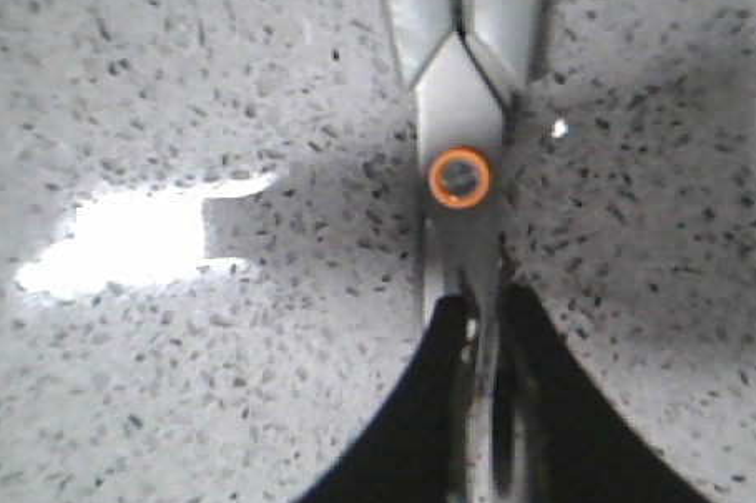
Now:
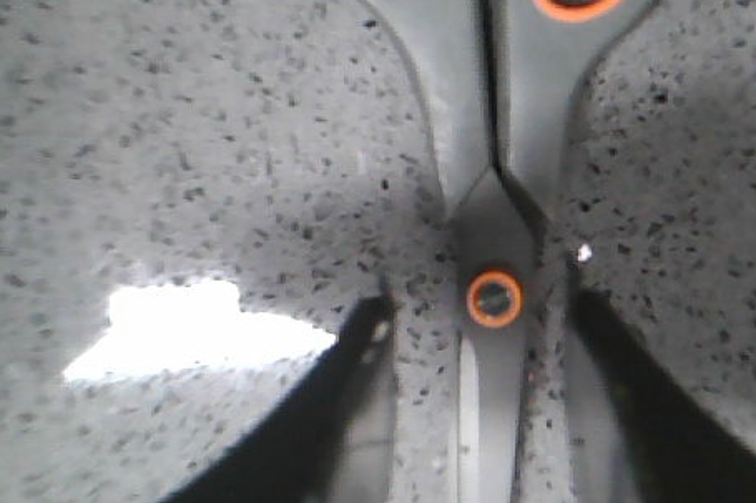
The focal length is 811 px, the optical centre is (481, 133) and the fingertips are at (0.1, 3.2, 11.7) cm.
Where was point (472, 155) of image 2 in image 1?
[433, 17]
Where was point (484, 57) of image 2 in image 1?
out of view
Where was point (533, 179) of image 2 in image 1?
[502, 46]
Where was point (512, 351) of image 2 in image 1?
[478, 232]
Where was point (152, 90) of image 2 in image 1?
out of view
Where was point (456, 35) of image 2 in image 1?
out of view
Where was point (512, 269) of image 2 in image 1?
[479, 146]
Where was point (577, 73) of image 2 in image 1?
out of view
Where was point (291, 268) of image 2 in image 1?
[234, 148]
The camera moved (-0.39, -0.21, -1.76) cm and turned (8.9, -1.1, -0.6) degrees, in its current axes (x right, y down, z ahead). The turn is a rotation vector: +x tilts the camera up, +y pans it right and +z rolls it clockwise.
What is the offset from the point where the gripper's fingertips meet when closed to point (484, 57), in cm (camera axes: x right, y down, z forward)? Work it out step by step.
Match in image 1: out of view, so can't triangulate
Depth by eye ≈ 15.6 cm
Right of the camera = (x − centre x) × depth / focal length = (484 − 481) × 15.6 / 811 = 0.1 cm
Down from the camera = (y − centre y) × depth / focal length = (57 − 133) × 15.6 / 811 = -1.5 cm
From the fingertips = (right, down, depth) − fingertips = (0.1, -1.5, 15.6) − (0.1, 3.2, 11.7) = (0.0, -4.7, 3.9) cm
Between the fingers? no
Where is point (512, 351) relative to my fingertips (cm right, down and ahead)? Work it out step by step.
Match in image 1: (478, 232)
Lens distortion: small
With the camera's turn undone = (478, 232) rotated by (-8.9, 1.1, 0.6) degrees = (492, 363)
Disparity in x = 492 − 512 = -20 px
Pixels from centre = 492 − 481 = 11 px
Depth = (focal length × move right − pixels from centre × move ahead) / disparity = (811 × (-0.39) − 11 × (-1.76)) / (-20) = (-316.29 − (-19.36)) / (-20) = -296.93 / (-20) = 14.8 cm
Right of the camera = (x − centre x) × depth / focal length = (512 − 481) × 14.8 / 811 = 0.6 cm
Down from the camera = (y − centre y) × depth / focal length = (351 − 133) × 14.8 / 811 = 4.0 cm
From the fingertips = (right, down, depth) − fingertips = (0.6, 4.0, 14.8) − (0.1, 3.2, 11.7) = (0.5, 0.8, 3.1) cm
Between the fingers? no
